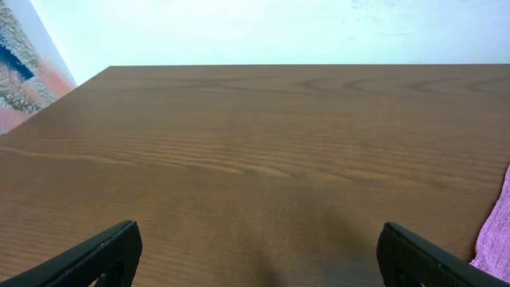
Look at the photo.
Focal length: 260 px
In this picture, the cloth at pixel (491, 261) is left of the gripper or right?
Right.

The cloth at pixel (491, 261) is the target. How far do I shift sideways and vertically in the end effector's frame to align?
20.4 centimetres to the right; 11.8 centimetres down.

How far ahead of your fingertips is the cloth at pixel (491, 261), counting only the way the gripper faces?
8.5 centimetres.

